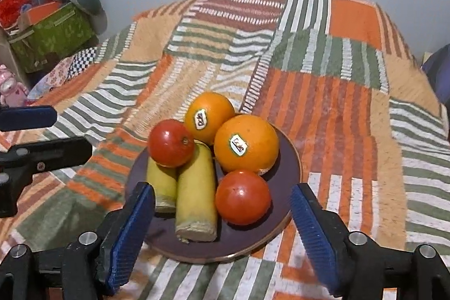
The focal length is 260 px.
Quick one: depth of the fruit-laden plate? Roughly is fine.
8 inches.
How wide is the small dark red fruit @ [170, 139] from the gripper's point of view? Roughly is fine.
2 inches.
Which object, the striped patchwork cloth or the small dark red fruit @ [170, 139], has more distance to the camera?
The striped patchwork cloth.
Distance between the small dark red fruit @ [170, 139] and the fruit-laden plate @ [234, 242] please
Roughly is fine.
4 inches.
